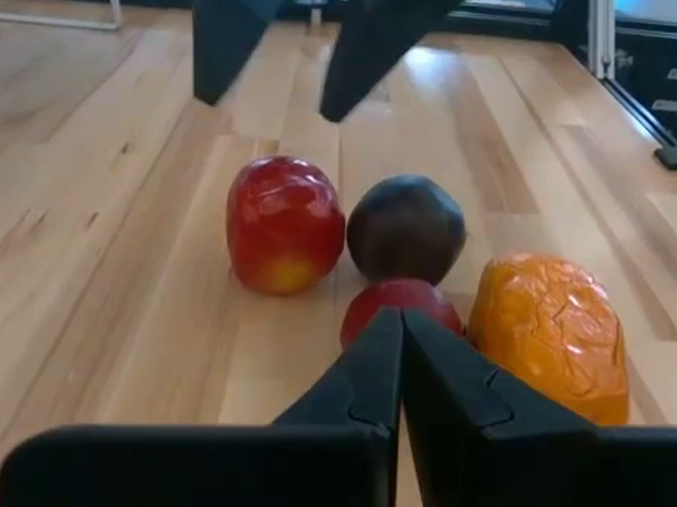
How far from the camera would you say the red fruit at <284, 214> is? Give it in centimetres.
21.1 centimetres
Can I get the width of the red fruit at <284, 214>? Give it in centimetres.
5.4 centimetres
